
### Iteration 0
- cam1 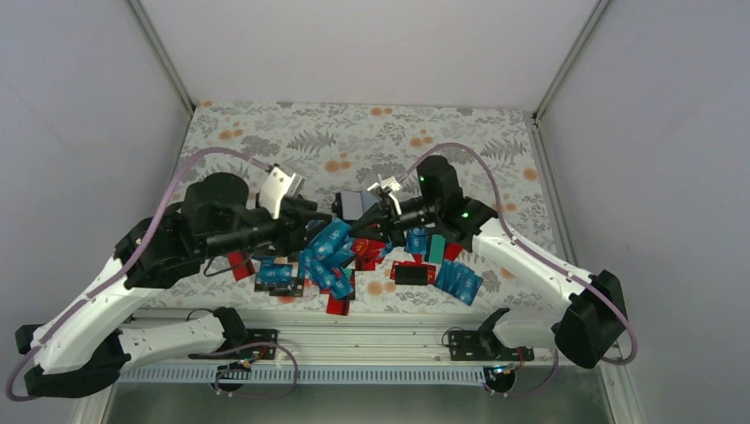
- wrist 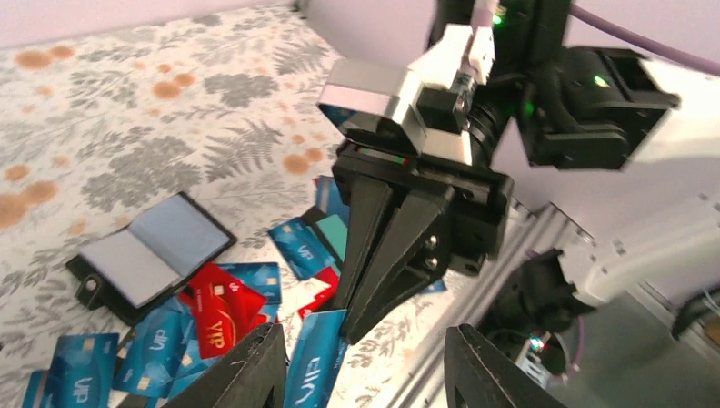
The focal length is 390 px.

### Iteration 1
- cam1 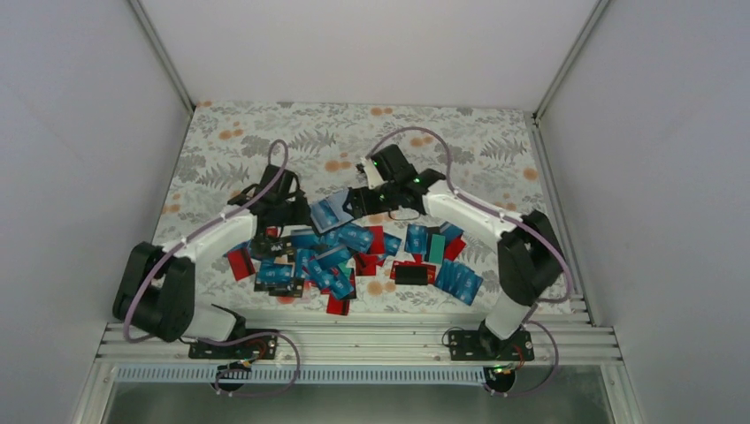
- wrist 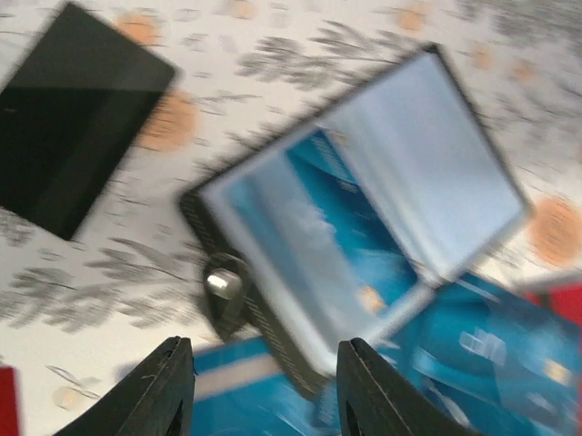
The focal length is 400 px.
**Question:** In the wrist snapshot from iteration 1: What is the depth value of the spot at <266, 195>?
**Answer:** 164 mm

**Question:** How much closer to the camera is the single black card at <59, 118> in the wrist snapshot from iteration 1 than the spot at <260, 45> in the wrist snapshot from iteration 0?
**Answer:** 622 mm

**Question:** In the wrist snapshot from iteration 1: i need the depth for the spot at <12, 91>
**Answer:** 143 mm

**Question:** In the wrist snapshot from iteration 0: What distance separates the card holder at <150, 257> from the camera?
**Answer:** 459 mm

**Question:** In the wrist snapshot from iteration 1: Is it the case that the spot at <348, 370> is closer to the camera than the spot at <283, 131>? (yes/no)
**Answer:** yes

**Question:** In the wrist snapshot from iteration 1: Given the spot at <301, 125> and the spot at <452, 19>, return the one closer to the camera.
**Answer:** the spot at <301, 125>

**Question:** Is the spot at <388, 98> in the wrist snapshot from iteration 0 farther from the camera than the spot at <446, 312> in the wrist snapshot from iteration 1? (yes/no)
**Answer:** no

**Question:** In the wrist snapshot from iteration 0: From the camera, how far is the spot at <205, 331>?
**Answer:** 434 mm

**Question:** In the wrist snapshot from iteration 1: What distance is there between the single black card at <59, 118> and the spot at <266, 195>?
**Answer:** 88 mm

